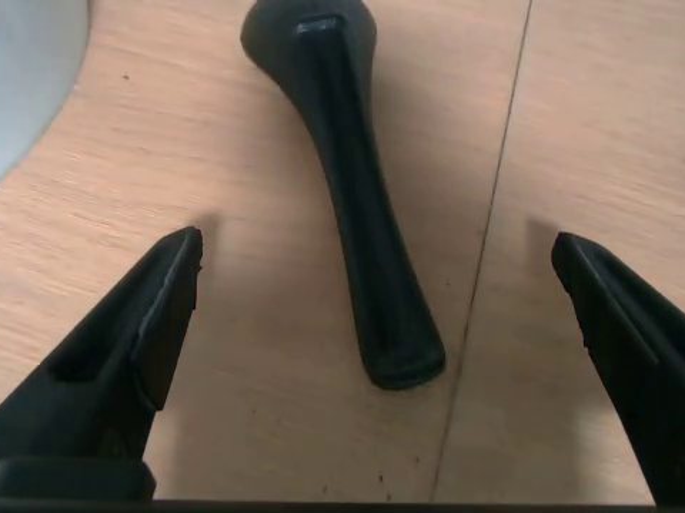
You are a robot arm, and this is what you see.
the black tapered utensil seen at <348, 185> depth estimate: 14.0 cm.
the surface at <580, 188> depth estimate: 15.1 cm.
the surface at <264, 174> depth estimate: 15.2 cm.
the surface at <263, 153> depth estimate: 15.4 cm.
the surface at <107, 40> depth estimate: 16.6 cm.
the surface at <408, 241> depth estimate: 14.9 cm.
sensor-to-surface at <420, 32> distance: 16.6 cm.
